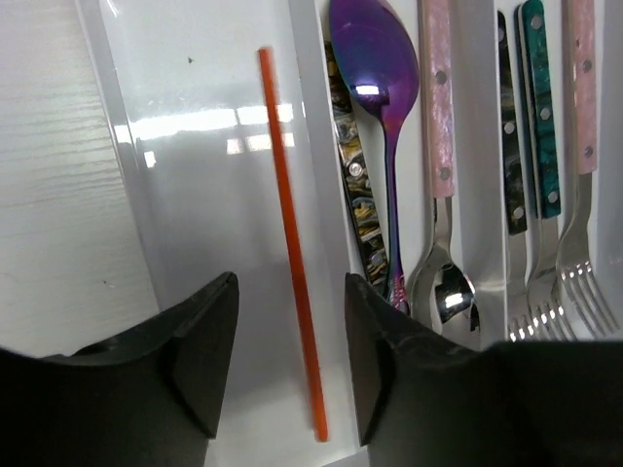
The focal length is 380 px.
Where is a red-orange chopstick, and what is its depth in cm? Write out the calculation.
Pixel: (299, 282)
Endpoints: (264, 47), (323, 441)
Span in pixels = sqrt((323 - 264)^2 + (441 - 47)^2) = 398 px
Actual span ≈ 20.3 cm
Distance from the camera = focal length * actual span / span in pixels = 380 * 20.3 / 398 = 19.4 cm
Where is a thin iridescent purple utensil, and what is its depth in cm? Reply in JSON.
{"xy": [373, 46], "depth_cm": 16.4}
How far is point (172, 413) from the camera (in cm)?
7.6
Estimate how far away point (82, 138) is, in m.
0.156
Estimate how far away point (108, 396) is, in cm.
5.3
